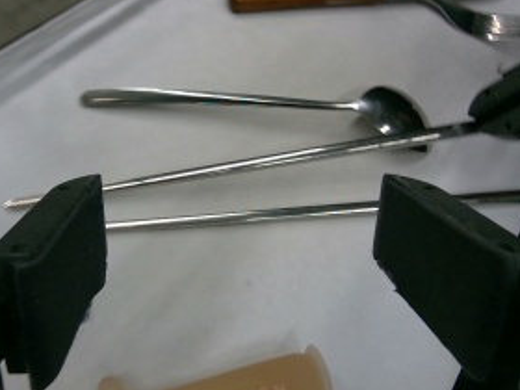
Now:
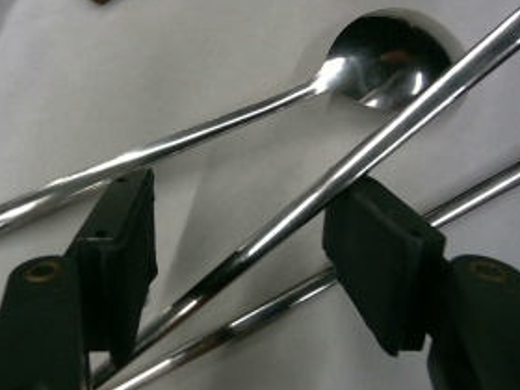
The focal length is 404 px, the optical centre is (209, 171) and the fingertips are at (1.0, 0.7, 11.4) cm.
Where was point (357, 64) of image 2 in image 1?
[379, 106]
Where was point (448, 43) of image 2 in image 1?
[427, 122]
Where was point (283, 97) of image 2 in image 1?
[331, 103]
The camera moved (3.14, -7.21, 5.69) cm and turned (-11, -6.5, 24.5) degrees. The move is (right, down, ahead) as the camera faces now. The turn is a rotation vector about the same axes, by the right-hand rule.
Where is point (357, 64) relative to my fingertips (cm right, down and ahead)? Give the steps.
Match in image 1: (379, 106)
Lens distortion: small
Corrected for the turn = (379, 106) rotated by (11, 6.5, -24.5) degrees = (383, -66)
Parallax in y = -66 − 64 = -130 px
Pixels from centre = -66 − 171 = -237 px
Depth = (focal length × move down − pixels from centre × move ahead) / parallax = (404 × (-7.21) − (-237) × 5.69) / (-130) = (-2912.84 − (-1348.53)) / (-130) = -1564.31 / (-130) = 12.0 cm
Right of the camera = (x − centre x) × depth / focal length = (357 − 209) × 12.0 / 404 = 4.4 cm
Down from the camera = (y − centre y) × depth / focal length = (64 − 171) × 12.0 / 404 = -3.2 cm
Offset = (right, down, depth) − fingertips = (4.4, -3.2, 12.0) − (1.0, 0.7, 11.4) = (3.4, -3.9, 0.6) cm
Between the fingers? no
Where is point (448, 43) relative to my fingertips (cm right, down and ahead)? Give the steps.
Match in image 1: (427, 122)
Lens distortion: small
Corrected for the turn = (427, 122) rotated by (11, 6.5, -24.5) degrees = (442, -75)
Parallax in y = -75 − 43 = -118 px
Pixels from centre = -75 − 171 = -246 px
Depth = (focal length × move down − pixels from centre × move ahead) / parallax = (404 × (-7.21) − (-246) × 5.69) / (-118) = (-2912.84 − (-1399.74)) / (-118) = -1513.1 / (-118) = 12.8 cm
Right of the camera = (x − centre x) × depth / focal length = (448 − 209) × 12.8 / 404 = 7.6 cm
Down from the camera = (y − centre y) × depth / focal length = (43 − 171) × 12.8 / 404 = -4.1 cm
Offset = (right, down, depth) − fingertips = (7.6, -4.1, 12.8) − (1.0, 0.7, 11.4) = (6.6, -4.8, 1.4) cm
Between the fingers? no
